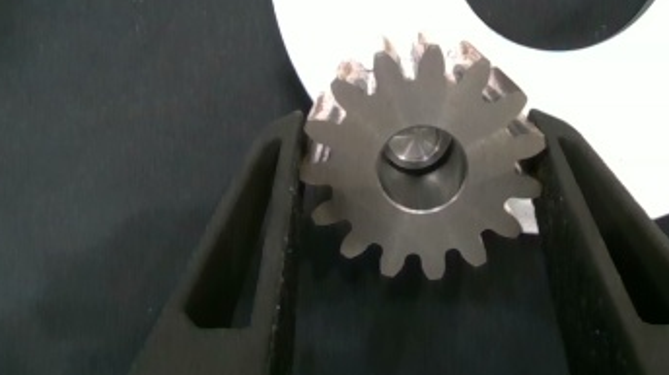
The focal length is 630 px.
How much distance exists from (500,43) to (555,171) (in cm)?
5.0

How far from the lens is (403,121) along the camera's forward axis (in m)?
0.10

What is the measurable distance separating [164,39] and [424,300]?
9.2cm

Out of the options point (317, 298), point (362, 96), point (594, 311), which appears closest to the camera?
point (594, 311)

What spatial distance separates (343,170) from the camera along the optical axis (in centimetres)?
11.0

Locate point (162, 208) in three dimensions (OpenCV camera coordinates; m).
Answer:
(-0.044, 0.005, 0.164)

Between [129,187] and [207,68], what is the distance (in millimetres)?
37

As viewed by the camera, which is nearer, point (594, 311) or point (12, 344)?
point (594, 311)

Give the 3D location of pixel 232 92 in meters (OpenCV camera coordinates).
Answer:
(-0.025, -0.024, 0.156)

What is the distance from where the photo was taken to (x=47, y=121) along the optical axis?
0.17 metres

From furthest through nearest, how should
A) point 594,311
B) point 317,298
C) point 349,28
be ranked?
1. point 317,298
2. point 349,28
3. point 594,311

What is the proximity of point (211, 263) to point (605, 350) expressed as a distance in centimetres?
5.2

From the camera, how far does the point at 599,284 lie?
0.08 m

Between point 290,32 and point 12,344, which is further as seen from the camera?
point 12,344

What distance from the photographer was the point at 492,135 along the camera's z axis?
0.343ft

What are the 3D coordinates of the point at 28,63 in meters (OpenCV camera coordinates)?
(-0.078, -0.032, 0.163)

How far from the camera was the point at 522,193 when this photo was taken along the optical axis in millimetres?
109

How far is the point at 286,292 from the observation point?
8.8 centimetres

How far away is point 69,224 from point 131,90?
40mm

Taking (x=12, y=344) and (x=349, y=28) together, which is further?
(x=12, y=344)

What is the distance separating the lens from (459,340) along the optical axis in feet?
0.52

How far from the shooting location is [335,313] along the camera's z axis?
16.2 cm

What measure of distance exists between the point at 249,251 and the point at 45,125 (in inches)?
3.86
